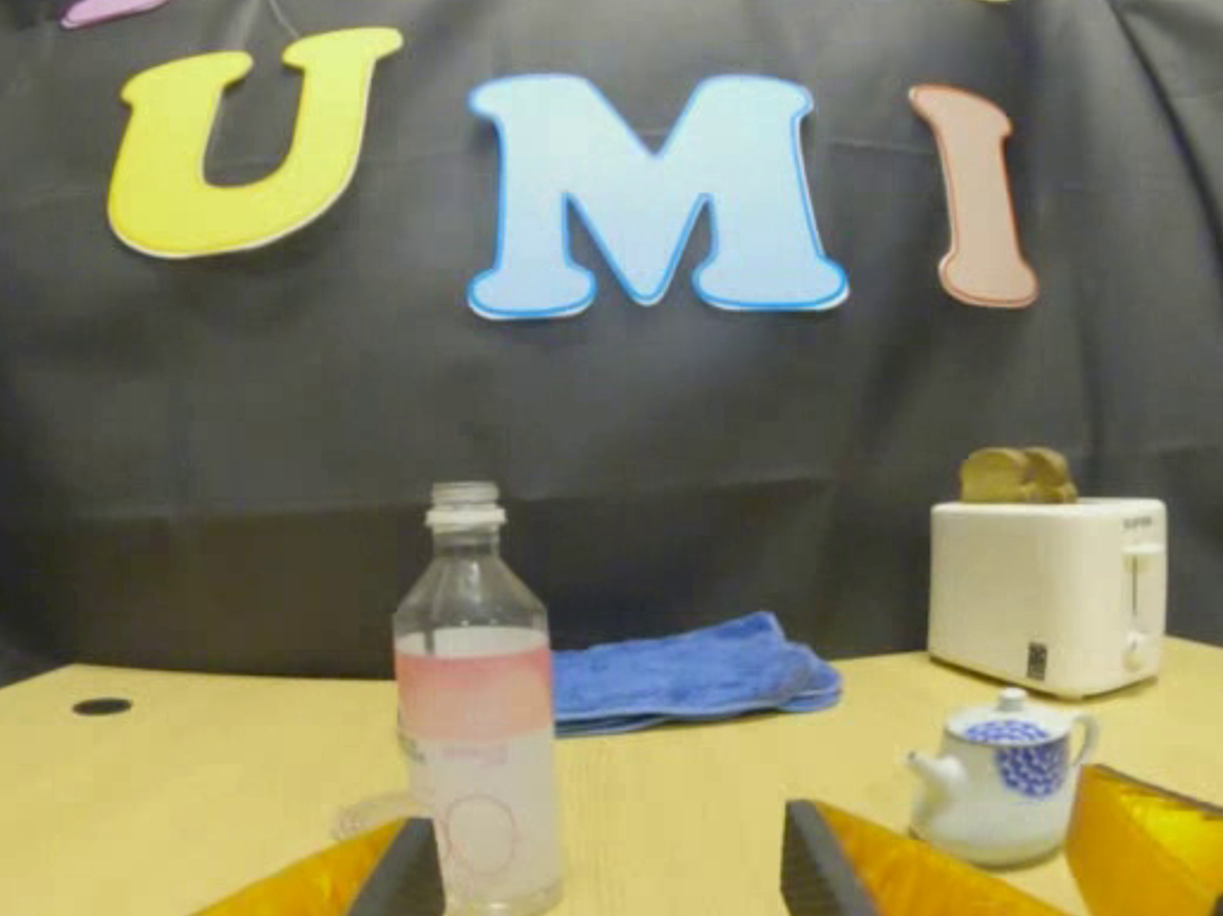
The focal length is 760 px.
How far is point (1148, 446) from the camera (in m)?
0.76
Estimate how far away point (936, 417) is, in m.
0.76
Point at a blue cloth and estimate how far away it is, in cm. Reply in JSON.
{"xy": [719, 672], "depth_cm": 62.4}
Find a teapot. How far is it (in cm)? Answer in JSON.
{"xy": [995, 779], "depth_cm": 28.5}
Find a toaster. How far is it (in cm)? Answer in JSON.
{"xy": [1048, 569], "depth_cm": 52.4}
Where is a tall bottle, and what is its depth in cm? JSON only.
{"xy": [477, 672], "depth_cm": 28.5}
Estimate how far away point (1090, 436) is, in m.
0.78
